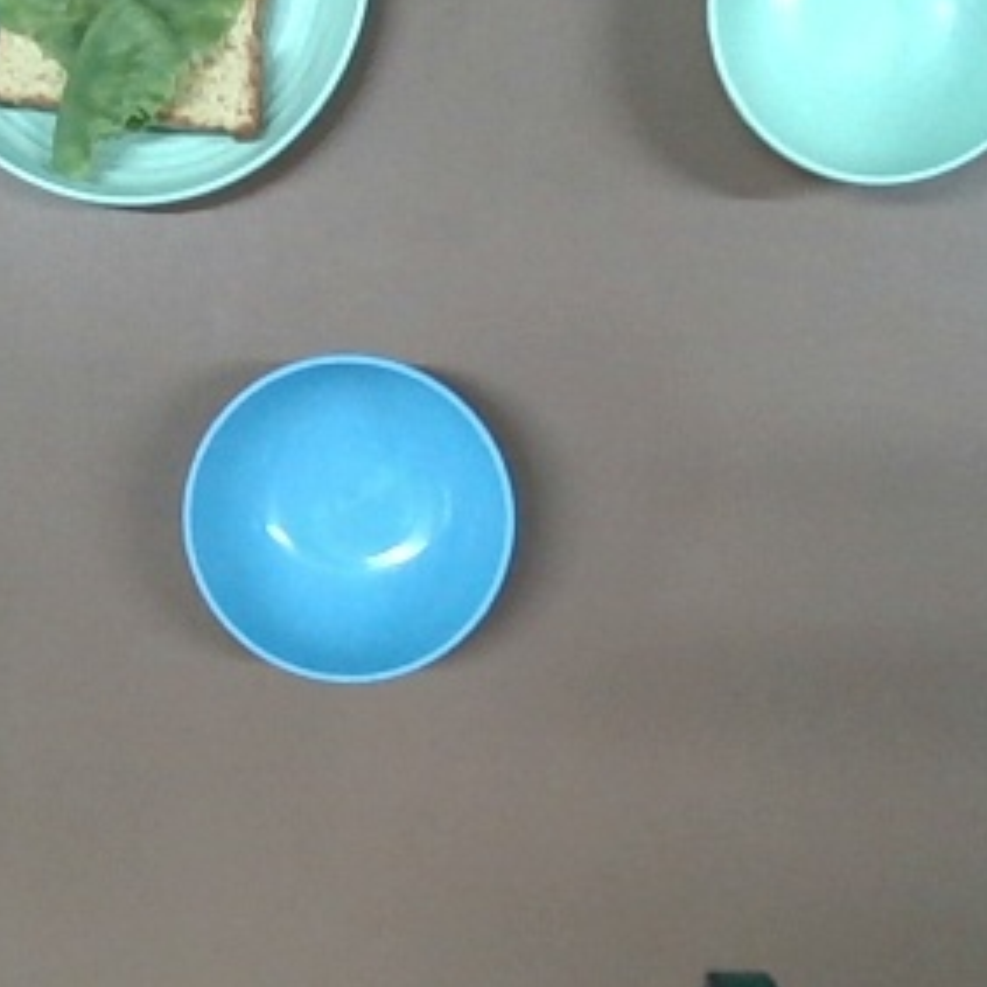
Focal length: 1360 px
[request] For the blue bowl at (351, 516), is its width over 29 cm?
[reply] no
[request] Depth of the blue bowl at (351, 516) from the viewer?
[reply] Looks like 0.596 m.
